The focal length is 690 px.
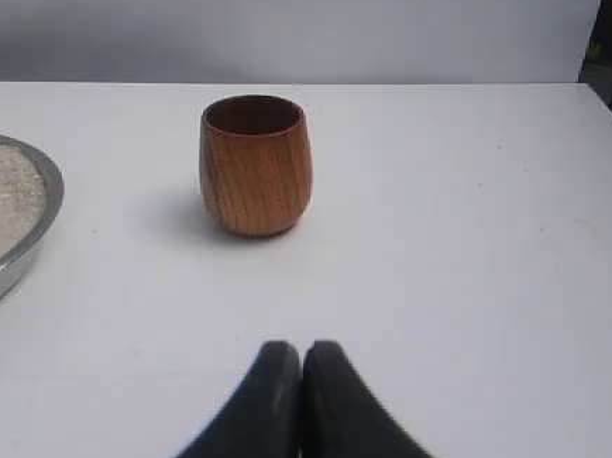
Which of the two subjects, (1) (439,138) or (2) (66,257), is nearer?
(2) (66,257)

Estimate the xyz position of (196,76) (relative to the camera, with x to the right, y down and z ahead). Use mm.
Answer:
(-116, -161, 734)

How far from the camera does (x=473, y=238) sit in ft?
1.557

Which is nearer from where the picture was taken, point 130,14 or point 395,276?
point 395,276

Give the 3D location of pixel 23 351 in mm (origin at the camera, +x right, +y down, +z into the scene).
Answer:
(-153, 66, 373)

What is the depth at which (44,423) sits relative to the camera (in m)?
0.333

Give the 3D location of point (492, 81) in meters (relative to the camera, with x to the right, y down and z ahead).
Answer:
(0.190, -0.151, 0.716)

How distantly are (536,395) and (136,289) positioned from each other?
234 millimetres

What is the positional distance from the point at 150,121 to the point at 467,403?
1.292 feet

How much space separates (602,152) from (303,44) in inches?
11.85

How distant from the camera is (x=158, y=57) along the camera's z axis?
72.7 centimetres

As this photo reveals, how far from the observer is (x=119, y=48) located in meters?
0.726

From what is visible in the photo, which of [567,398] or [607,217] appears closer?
[567,398]

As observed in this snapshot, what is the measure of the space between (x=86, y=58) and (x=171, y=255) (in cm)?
37.6

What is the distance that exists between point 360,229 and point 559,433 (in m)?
0.193

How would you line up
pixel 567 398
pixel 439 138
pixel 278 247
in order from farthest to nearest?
1. pixel 439 138
2. pixel 278 247
3. pixel 567 398

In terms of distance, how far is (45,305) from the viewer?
40.7 centimetres

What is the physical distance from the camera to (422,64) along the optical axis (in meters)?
0.708

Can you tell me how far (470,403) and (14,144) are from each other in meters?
0.357

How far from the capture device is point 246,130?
1.558 feet

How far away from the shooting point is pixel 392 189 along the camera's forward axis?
20.82 inches

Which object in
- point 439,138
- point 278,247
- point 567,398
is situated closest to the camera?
point 567,398

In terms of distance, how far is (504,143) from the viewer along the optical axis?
599 millimetres
